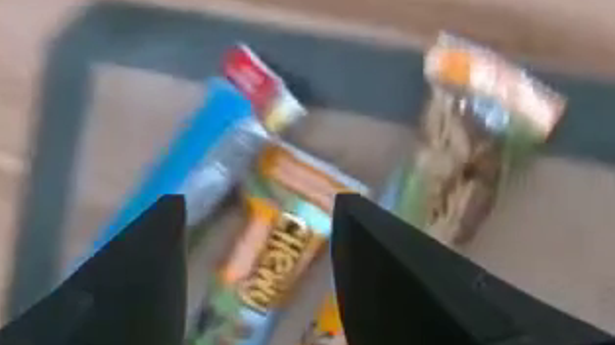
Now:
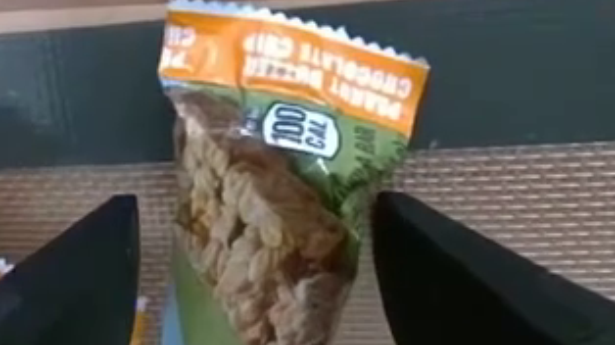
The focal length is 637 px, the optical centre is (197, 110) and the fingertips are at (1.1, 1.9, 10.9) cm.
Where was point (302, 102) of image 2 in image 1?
[495, 99]
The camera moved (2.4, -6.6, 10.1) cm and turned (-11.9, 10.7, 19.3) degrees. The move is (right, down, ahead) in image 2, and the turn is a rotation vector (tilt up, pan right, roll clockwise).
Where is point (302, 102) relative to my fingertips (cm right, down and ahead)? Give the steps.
Same point in image 1: (495, 99)
Lens distortion: small
Corrected for the turn = (495, 99) rotated by (11.9, -10.7, -19.3) degrees = (329, -106)
Disparity in y = -106 - 102 = -208 px
Pixels from centre = -106 - 110 = -216 px
Depth = (focal length * move down - pixels from centre * move ahead) / disparity = (637 * (-6.6) - (-216) * 10.1) / (-208) = (-4204.2 - (-2181.6)) / (-208) = -2022.6 / (-208) = 9.7 cm
Right of the camera = (x - centre x) * depth / focal length = (302 - 197) * 9.7 / 637 = 1.6 cm
Down from the camera = (y - centre y) * depth / focal length = (102 - 110) * 9.7 / 637 = -0.1 cm
From the fingertips = (right, down, depth) - fingertips = (1.6, -0.1, 9.7) - (1.1, 1.9, 10.9) = (0.5, -2.0, -1.2) cm
If I closed now, would that point be between the fingertips? no
